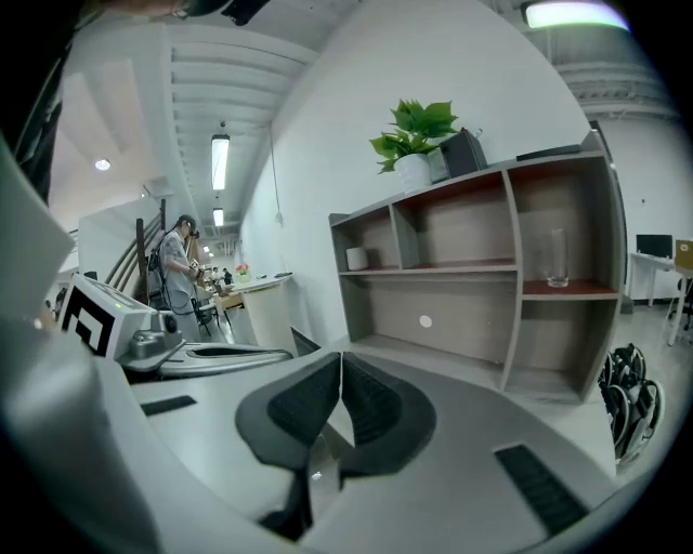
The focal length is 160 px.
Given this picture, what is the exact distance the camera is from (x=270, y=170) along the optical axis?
62.92 inches

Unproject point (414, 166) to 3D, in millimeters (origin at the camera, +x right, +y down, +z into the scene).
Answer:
(186, -283, 373)

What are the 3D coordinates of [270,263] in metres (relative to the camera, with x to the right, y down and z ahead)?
(-0.985, -0.109, 2.049)

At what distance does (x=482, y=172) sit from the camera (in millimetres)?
261

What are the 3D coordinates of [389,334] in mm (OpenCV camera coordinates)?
(212, 301, 732)

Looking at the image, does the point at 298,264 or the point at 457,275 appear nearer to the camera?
the point at 457,275

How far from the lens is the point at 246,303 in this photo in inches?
41.71

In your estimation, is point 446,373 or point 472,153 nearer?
point 472,153

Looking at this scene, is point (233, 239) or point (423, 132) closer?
point (423, 132)

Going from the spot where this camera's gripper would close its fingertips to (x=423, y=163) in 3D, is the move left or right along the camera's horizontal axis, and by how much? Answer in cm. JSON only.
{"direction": "right", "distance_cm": 22.1}

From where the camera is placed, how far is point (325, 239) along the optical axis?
3.297 ft

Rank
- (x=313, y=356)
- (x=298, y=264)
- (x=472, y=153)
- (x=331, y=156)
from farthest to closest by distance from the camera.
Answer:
(x=298, y=264) → (x=331, y=156) → (x=313, y=356) → (x=472, y=153)

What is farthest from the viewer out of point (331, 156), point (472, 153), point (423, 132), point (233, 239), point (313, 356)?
point (233, 239)

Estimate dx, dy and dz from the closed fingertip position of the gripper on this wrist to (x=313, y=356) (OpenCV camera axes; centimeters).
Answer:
(-12.6, 30.9, 53.8)

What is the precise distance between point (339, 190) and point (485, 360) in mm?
979

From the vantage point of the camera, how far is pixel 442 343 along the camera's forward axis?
538 mm

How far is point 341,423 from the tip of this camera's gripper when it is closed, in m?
0.394

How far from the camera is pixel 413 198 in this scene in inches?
16.63

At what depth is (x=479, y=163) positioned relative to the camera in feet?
0.884

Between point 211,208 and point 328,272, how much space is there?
3.885 meters

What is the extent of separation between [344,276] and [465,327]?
0.515 meters

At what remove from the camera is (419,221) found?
0.535 meters

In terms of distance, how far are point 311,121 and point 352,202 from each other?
0.759 metres

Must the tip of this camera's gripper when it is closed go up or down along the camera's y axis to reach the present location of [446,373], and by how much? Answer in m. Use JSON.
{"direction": "down", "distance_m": 0.272}

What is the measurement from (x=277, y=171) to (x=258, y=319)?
140.1cm

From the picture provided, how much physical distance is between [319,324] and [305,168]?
1192 millimetres

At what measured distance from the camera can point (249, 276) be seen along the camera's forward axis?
162.4 centimetres
